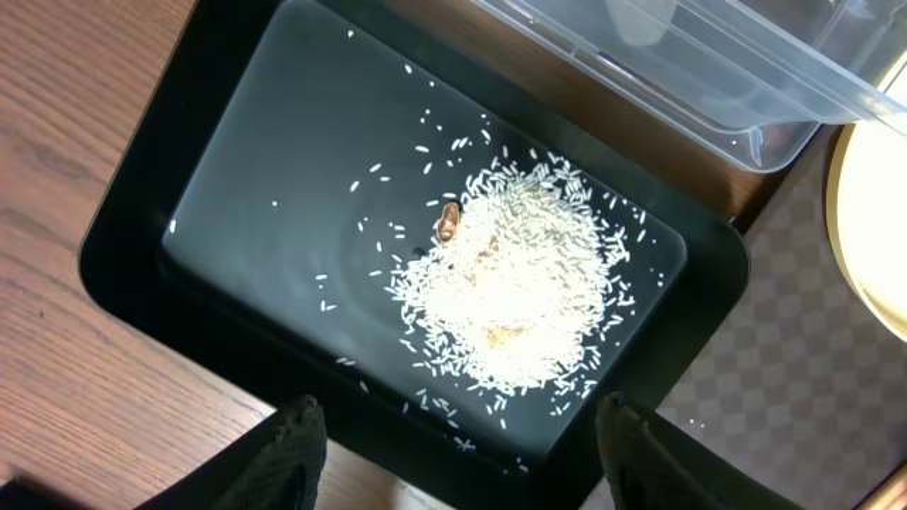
if the hand moves 10 inches straight ahead, does it still fall short of the small brown scrap located at (447,224)

no

Along the approach vector, what's the offset from the TCP to the black tray located at (128,242), in inches?

Around 5.5 inches to go.

For alignment with the small brown scrap located at (447,224), what lateral step should the arm take, in inches?

0.2 inches left.

If the gripper were to line up with the black tray located at (128,242), would it shift left or right?

Should be left.

